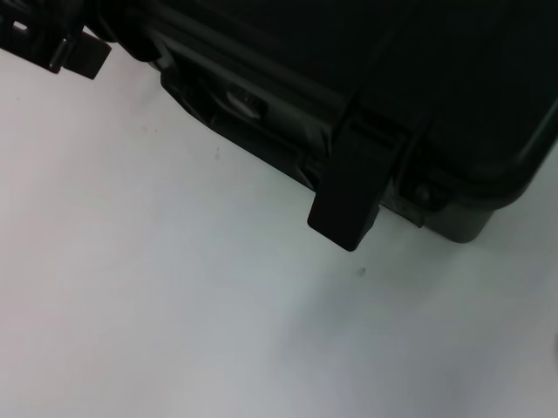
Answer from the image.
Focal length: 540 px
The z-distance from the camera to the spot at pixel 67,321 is 33.2 cm.
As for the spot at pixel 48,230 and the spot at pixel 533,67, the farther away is the spot at pixel 48,230.
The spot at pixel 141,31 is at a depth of 27.7 cm.
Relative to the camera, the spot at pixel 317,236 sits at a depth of 31.1 cm.
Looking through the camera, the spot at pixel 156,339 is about 31.6 cm away.
